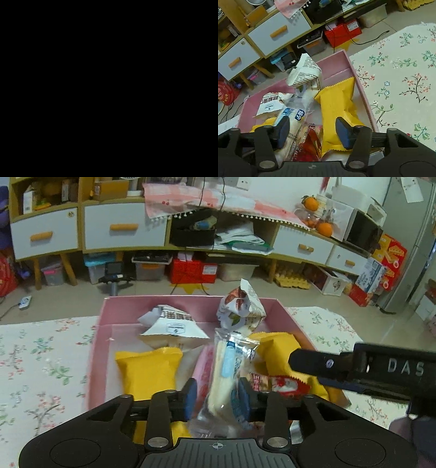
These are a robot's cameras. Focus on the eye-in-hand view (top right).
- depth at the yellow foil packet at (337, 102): 195 millimetres
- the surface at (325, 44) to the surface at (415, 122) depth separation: 846 millimetres
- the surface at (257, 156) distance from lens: 59 millimetres
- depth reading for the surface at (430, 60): 216 millimetres
